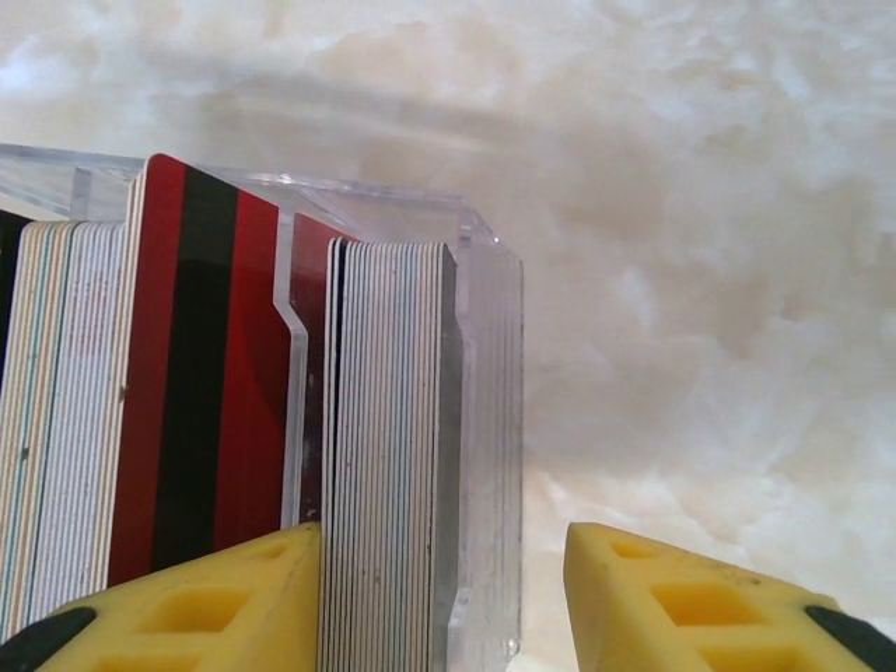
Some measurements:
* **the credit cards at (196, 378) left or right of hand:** left
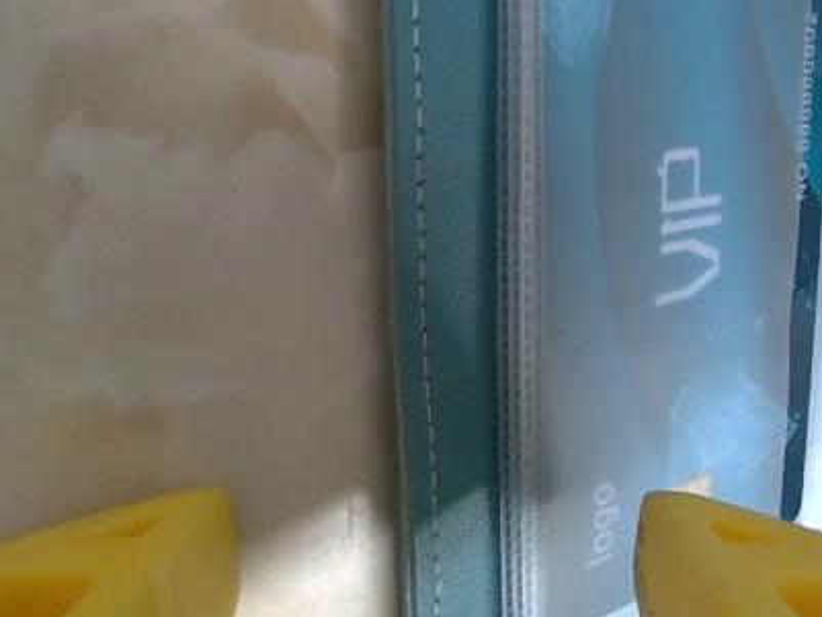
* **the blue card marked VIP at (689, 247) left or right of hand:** right
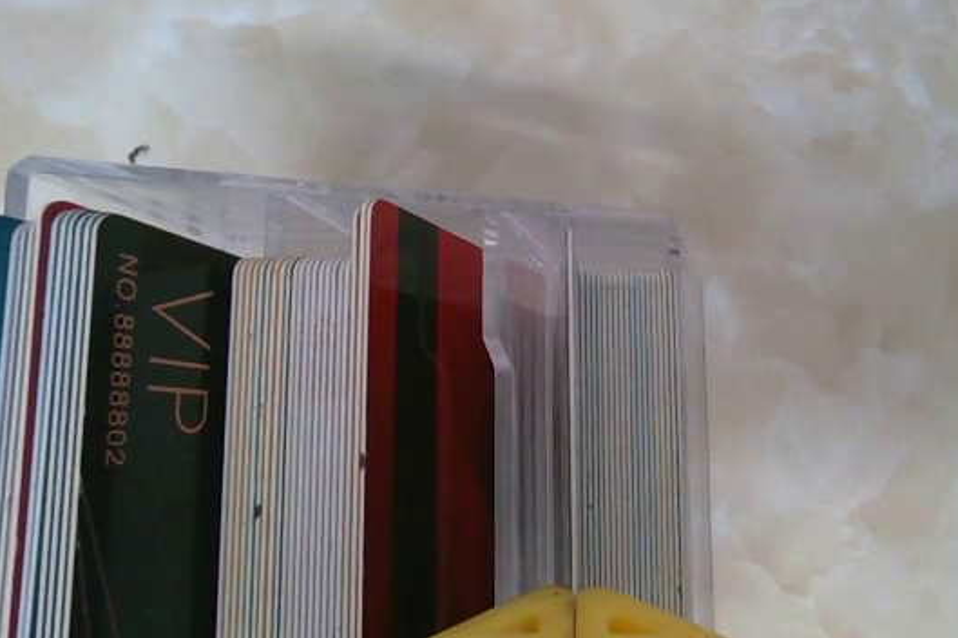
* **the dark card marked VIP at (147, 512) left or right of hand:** left
